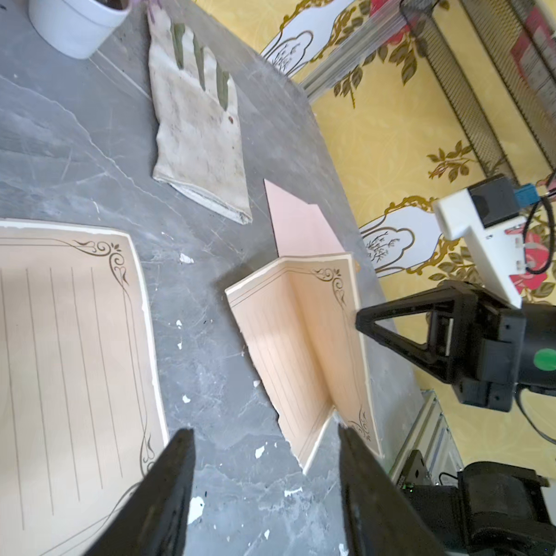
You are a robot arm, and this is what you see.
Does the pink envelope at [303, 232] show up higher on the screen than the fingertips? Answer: Yes.
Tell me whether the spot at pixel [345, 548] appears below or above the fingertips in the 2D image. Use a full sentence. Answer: The spot at pixel [345, 548] appears below the fingertips in the 2D image.
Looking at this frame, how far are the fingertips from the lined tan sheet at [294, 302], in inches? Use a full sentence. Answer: The distance separating the lined tan sheet at [294, 302] from the fingertips is 9 in.
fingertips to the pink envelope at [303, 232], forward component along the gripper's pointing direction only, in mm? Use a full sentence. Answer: Looking down the gripper's axis, the fingertips are behind the pink envelope at [303, 232] by 386 mm.
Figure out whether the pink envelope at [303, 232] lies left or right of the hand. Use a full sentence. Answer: Relative to the end effector, the pink envelope at [303, 232] falls on the right.
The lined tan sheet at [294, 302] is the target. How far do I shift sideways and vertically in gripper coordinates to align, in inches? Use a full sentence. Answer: To line the gripper up with the lined tan sheet at [294, 302] in its own frame, it should move 1 in to the right and 3 in down.
